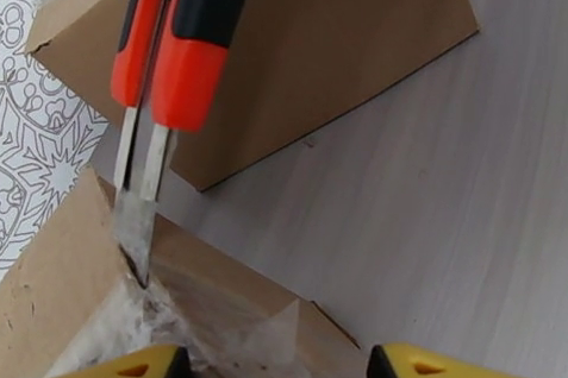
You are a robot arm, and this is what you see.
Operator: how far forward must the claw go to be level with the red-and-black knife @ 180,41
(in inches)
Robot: About 1.5 in, forward only.
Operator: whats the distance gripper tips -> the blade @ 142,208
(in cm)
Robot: 5.6 cm away.
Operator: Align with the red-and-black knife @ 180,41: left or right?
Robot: It's left for the red-and-black knife @ 180,41.
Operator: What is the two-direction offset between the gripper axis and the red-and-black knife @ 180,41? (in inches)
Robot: Shift 0.8 in left and 2.1 in up.
